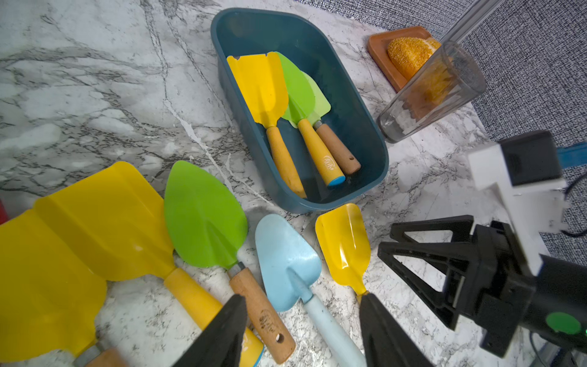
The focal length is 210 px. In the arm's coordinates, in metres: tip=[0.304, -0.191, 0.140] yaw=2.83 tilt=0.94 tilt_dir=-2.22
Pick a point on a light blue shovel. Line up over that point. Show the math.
Light blue shovel: pixel (288, 257)
Going straight down, the gripper lands at: (250, 291)
Error right in the image: about 0.043 m
Error up in the image: about 0.031 m
Image right, in the arm's axes = (cos(yaw), sin(yaw)) = (cos(2.83), sin(2.83)) = (-0.952, 0.307)
Image up, in the arm's axes = (-sin(yaw), cos(yaw)) = (-0.307, -0.952)
Move = error right * image right + error up * image up = 0.043 * (-0.952, 0.307) + 0.031 * (-0.307, -0.952) = (-0.050, -0.016) m
Goal = tip + move = (0.304, -0.191) + (-0.050, -0.016) = (0.254, -0.207) m
Distance to move = sqrt((-0.050)^2 + (-0.016)^2) = 0.052 m
Already lined up (within 0.02 m)? 0.052 >= 0.02, so no
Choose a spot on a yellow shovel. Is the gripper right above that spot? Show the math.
Yellow shovel: pixel (341, 232)
Going straight down, the gripper lands at: (250, 291)
Error right in the image: about 0.106 m
Error up in the image: about 0.059 m
Image right, in the arm's axes = (cos(yaw), sin(yaw)) = (cos(2.83), sin(2.83)) = (-0.952, 0.307)
Image up, in the arm's axes = (-sin(yaw), cos(yaw)) = (-0.307, -0.952)
Move = error right * image right + error up * image up = 0.106 * (-0.952, 0.307) + 0.059 * (-0.307, -0.952) = (-0.119, -0.024) m
Goal = tip + move = (0.304, -0.191) + (-0.119, -0.024) = (0.185, -0.215) m
Distance to move = sqrt((-0.119)^2 + (-0.024)^2) = 0.121 m
Lined up (within 0.02 m)? 0.121 >= 0.02, so no
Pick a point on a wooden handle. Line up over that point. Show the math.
Wooden handle: pixel (276, 337)
Going straight down, the gripper lands at: (250, 291)
Error right in the image: about 0.022 m
Error up in the image: about -0.032 m
Image right, in the arm's axes = (cos(yaw), sin(yaw)) = (cos(2.83), sin(2.83)) = (-0.952, 0.307)
Image up, in the arm's axes = (-sin(yaw), cos(yaw)) = (-0.307, -0.952)
Move = error right * image right + error up * image up = 0.022 * (-0.952, 0.307) + (-0.032) * (-0.307, -0.952) = (-0.011, 0.037) m
Goal = tip + move = (0.304, -0.191) + (-0.011, 0.037) = (0.293, -0.154) m
Distance to move = sqrt((-0.011)^2 + 0.037^2) = 0.039 m
Already lined up (within 0.02 m)? 0.039 >= 0.02, so no
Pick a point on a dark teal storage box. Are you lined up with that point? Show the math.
Dark teal storage box: pixel (247, 31)
Going straight down, the gripper lands at: (250, 291)
Error right in the image: about -0.035 m
Error up in the image: about 0.275 m
Image right, in the arm's axes = (cos(yaw), sin(yaw)) = (cos(2.83), sin(2.83)) = (-0.952, 0.307)
Image up, in the arm's axes = (-sin(yaw), cos(yaw)) = (-0.307, -0.952)
Move = error right * image right + error up * image up = -0.035 * (-0.952, 0.307) + 0.275 * (-0.307, -0.952) = (-0.051, -0.273) m
Goal = tip + move = (0.304, -0.191) + (-0.051, -0.273) = (0.253, -0.464) m
Distance to move = sqrt((-0.051)^2 + (-0.273)^2) = 0.278 m
Lined up (within 0.02 m)? 0.278 >= 0.02, so no
